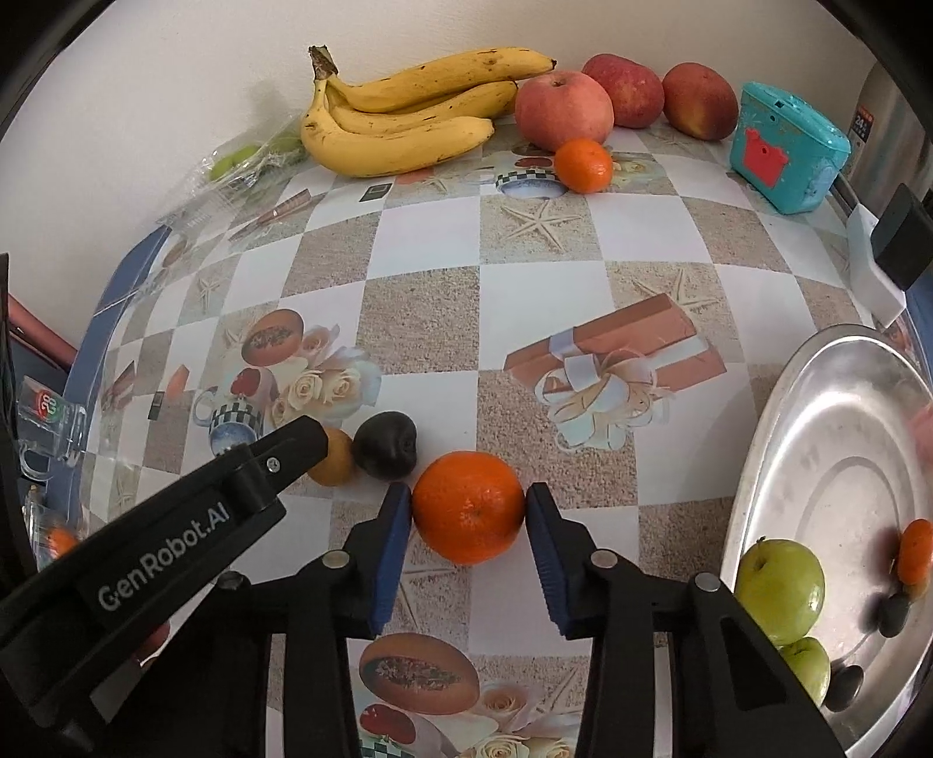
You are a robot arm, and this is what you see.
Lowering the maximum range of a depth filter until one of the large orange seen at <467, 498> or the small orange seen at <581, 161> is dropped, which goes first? the small orange
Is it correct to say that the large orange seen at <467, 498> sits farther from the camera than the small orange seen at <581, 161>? no
